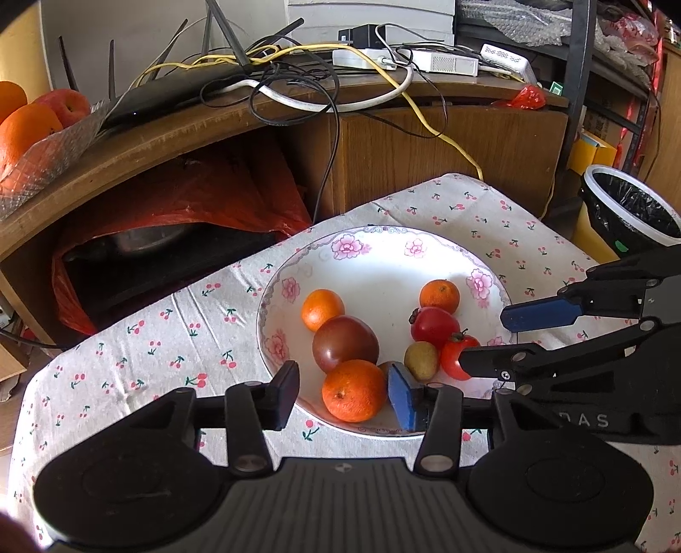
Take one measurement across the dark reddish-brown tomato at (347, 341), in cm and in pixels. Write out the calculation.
Actual size: about 4.0 cm
Opposite edges: (312, 348), (375, 336)
Size in the image = sqrt((375 - 312)^2 + (348 - 336)^2) = 64 px
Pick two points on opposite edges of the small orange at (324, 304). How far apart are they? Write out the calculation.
Actual size: about 3.1 cm
Opposite edges: (301, 319), (338, 296)
Size in the image = sqrt((338 - 301)^2 + (319 - 296)^2) = 44 px
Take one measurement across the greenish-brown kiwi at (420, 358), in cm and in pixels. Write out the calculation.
Actual size: about 2.5 cm
Opposite edges: (408, 346), (436, 373)
Size in the image = sqrt((436 - 408)^2 + (373 - 346)^2) = 39 px
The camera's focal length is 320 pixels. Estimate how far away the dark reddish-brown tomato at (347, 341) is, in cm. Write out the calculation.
Depth = focal length * actual size / size in the image = 320 * 4.0 / 64 = 20.0 cm
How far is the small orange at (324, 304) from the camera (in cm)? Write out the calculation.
Depth = focal length * actual size / size in the image = 320 * 3.1 / 44 = 22.5 cm
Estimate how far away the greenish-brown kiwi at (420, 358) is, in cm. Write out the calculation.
Depth = focal length * actual size / size in the image = 320 * 2.5 / 39 = 20.5 cm
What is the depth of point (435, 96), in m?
0.31
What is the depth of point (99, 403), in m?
0.19
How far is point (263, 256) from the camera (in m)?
0.29
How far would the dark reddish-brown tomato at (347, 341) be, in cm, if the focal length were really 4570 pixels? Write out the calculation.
Depth = focal length * actual size / size in the image = 4570 * 4.0 / 64 = 285.6 cm
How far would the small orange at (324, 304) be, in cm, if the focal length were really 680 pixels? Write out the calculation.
Depth = focal length * actual size / size in the image = 680 * 3.1 / 44 = 47.9 cm
